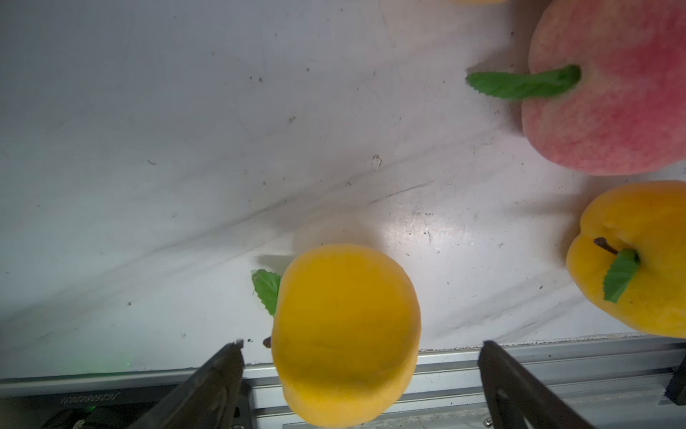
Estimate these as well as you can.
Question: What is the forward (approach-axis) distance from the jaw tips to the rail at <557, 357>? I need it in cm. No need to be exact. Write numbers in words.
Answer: Seven centimetres

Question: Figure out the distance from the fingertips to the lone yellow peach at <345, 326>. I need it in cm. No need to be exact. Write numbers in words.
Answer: One centimetre

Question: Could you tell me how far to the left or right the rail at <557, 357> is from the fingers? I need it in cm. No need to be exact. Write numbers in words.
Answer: Eighteen centimetres right

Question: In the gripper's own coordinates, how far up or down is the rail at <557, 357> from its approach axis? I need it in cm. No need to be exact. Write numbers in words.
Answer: Eleven centimetres down

